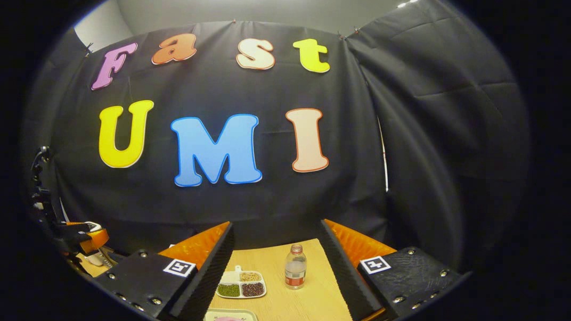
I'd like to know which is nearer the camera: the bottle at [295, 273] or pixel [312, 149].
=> The bottle at [295, 273]
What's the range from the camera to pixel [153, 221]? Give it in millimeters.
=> 496mm
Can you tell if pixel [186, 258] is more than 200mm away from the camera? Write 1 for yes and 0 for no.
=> 0
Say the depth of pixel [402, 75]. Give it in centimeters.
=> 55.7cm
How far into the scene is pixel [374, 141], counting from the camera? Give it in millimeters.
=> 736mm
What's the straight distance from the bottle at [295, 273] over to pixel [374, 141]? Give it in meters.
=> 0.703m
